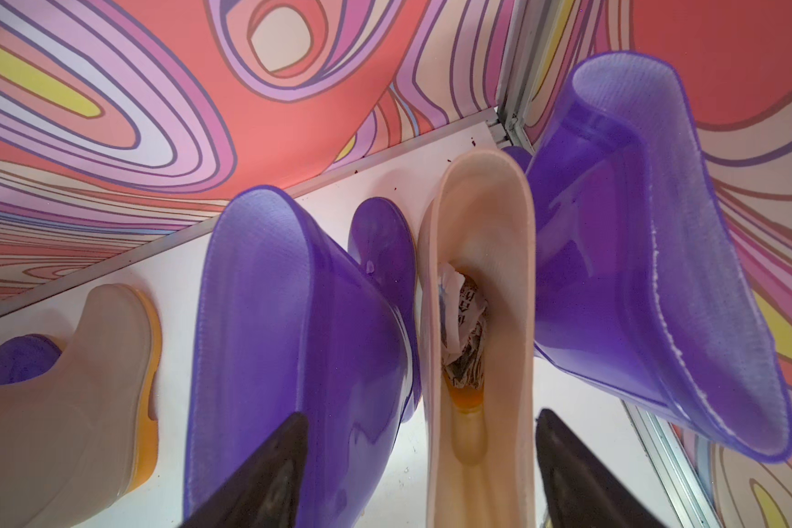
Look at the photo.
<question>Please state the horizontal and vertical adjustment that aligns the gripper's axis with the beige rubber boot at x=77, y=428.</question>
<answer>362 mm to the left / 208 mm down</answer>
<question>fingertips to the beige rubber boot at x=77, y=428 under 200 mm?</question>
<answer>no</answer>
